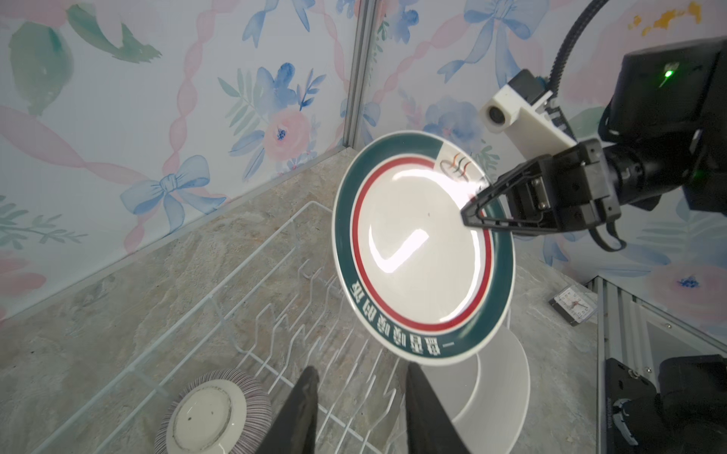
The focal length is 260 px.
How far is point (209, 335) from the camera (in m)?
0.359
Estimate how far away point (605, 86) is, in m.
0.441
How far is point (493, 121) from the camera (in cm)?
26.2
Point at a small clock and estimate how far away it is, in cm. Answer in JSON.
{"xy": [571, 303], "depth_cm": 49.5}
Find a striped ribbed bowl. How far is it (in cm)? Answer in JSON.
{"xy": [218, 415], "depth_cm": 24.4}
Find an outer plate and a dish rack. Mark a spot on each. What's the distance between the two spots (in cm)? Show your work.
Outer plate: pixel (428, 271), depth ≈ 22.0 cm
Dish rack: pixel (273, 322), depth ≈ 39.4 cm
Offset across the image ≈ 21.4 cm
Depth offset = 39.4 - 22.0 = 17.4 cm
Straight-line distance = sqrt(offset across the image^2 + depth offset^2) = sqrt(21.4^2 + 17.4^2) = 27.6 cm
